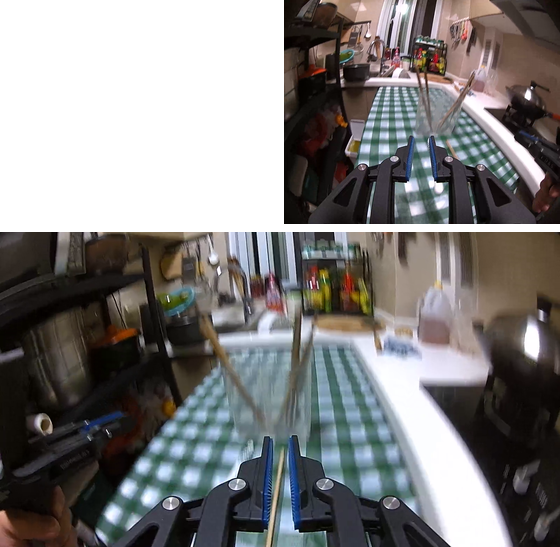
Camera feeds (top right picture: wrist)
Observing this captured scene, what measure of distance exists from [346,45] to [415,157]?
4.703 feet

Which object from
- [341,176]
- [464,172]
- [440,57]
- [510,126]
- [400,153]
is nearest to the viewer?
[464,172]

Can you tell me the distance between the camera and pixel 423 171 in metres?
0.246

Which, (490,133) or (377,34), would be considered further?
(377,34)

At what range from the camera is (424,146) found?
321mm

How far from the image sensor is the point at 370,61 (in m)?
0.940

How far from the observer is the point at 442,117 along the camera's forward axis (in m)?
0.344

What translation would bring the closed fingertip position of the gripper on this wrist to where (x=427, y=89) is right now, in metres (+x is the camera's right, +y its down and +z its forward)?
(0.014, -0.094, 0.144)

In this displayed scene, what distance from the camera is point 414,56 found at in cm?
108.0

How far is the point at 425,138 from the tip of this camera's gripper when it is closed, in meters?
0.230

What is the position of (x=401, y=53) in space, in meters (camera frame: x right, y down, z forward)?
(-0.264, -0.756, 1.218)

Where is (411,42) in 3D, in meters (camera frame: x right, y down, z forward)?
(-0.142, -0.895, 1.157)

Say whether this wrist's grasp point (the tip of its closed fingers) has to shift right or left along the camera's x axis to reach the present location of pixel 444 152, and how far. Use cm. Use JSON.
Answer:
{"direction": "right", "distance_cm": 2.1}

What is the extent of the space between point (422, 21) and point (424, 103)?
4.495 feet

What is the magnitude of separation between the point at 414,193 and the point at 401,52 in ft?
4.651

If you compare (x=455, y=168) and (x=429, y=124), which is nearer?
(x=455, y=168)

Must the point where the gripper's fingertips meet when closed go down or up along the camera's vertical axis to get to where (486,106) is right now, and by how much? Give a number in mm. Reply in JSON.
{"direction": "up", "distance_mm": 72}

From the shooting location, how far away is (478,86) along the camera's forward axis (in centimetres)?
84.1

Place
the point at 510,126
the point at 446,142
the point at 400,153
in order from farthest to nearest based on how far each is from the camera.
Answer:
the point at 510,126
the point at 446,142
the point at 400,153

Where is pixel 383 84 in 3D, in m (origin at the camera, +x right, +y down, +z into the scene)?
(-0.281, -0.203, 0.720)

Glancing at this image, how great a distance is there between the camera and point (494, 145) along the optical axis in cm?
35.0

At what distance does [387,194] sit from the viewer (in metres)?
0.043

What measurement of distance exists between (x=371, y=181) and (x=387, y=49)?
4.437ft

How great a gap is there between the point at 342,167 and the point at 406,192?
2.394 ft

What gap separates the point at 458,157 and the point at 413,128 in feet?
0.633

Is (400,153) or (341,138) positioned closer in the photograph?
(400,153)

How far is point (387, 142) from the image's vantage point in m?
0.311
